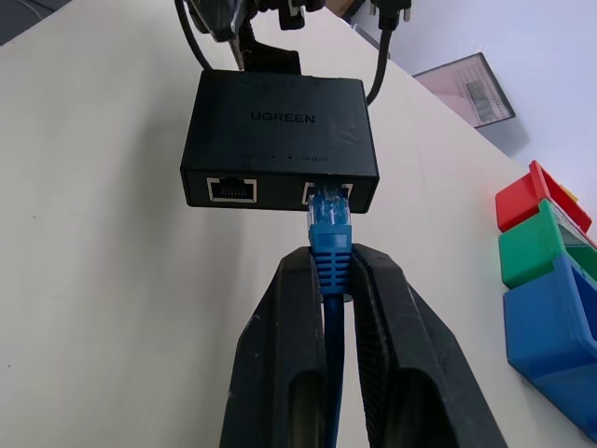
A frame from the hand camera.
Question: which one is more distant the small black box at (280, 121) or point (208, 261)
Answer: point (208, 261)

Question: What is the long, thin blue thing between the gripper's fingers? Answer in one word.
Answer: Cable

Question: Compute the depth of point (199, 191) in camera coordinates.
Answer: around 126 millimetres

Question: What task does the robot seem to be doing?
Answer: It seems to be plugging a network cable into, or unplugging it from, a port on a small device.

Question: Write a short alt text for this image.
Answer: A gripper holds a blue cable's plug at a port on a black UGREEN box, with colored bins off to the right.

